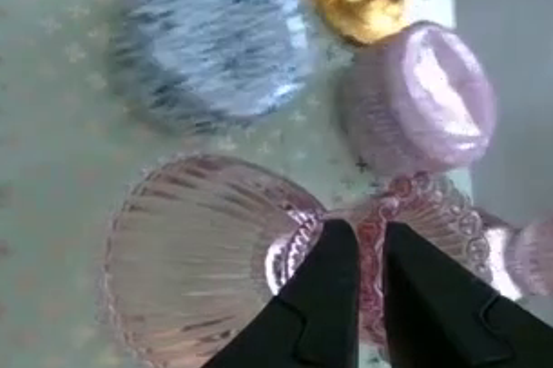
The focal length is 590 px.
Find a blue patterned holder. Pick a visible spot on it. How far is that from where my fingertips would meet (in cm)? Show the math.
Where the fingertips would meet: pixel (381, 257), depth ≈ 10.9 cm
Blue patterned holder: pixel (211, 57), depth ≈ 17.8 cm
Ahead = object depth - fingertip depth = 17.8 - 10.9 = 6.9 cm
Right of the fingertips ≈ -4.4 cm
Down from the fingertips ≈ -4.8 cm
Straight-line distance = sqrt(ahead^2 + right^2 + down^2) = sqrt(6.9^2 + (-4.4)^2 + (-4.8)^2) = 9.5 cm
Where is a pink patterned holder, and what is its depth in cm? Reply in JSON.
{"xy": [417, 95], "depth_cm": 22.6}
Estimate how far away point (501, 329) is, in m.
0.067
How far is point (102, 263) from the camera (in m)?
0.182
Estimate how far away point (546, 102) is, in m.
2.181
